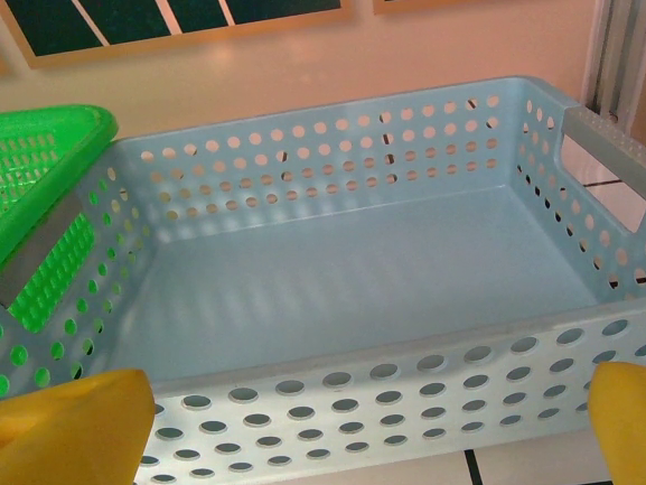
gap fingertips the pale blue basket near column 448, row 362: 5.0 cm.
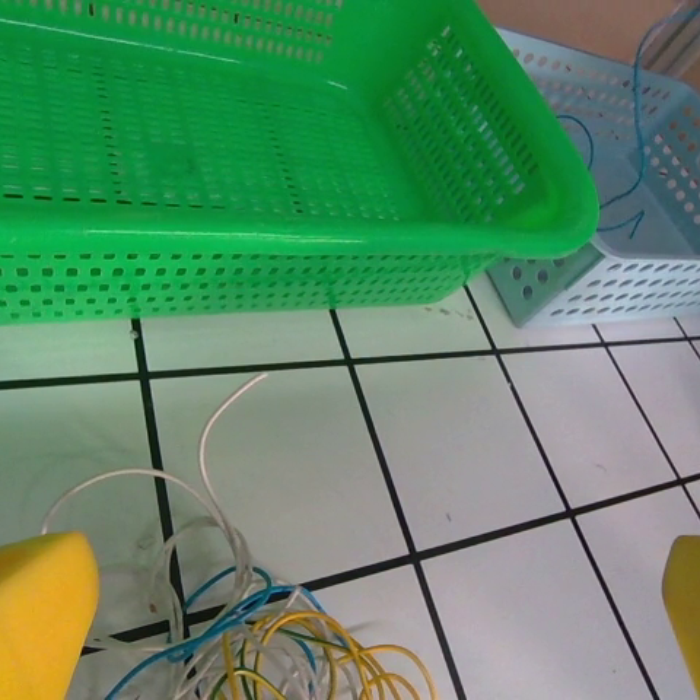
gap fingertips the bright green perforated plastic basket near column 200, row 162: 28.2 cm.
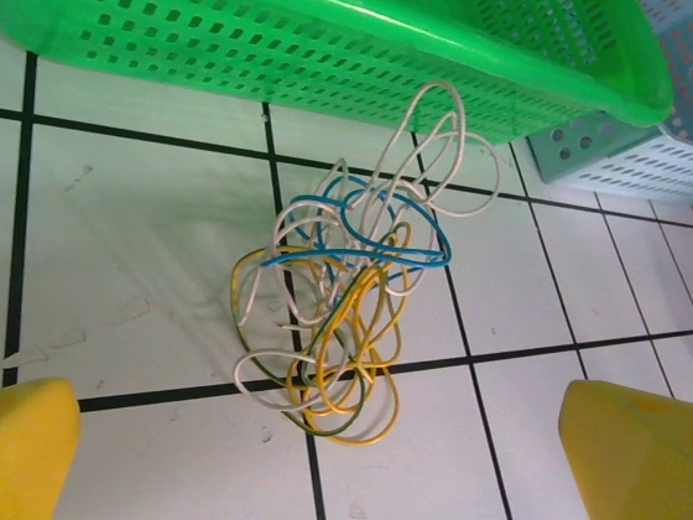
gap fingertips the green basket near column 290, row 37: 12.5 cm.
